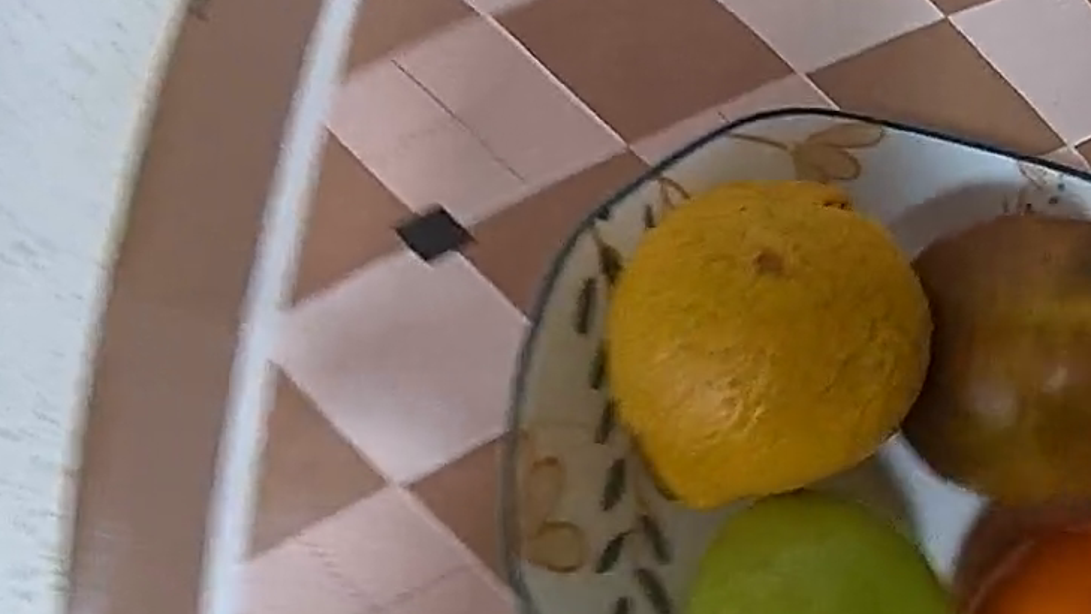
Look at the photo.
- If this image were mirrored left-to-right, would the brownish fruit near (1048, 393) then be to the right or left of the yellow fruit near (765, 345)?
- left
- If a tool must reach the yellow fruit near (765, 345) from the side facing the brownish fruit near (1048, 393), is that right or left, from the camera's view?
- right
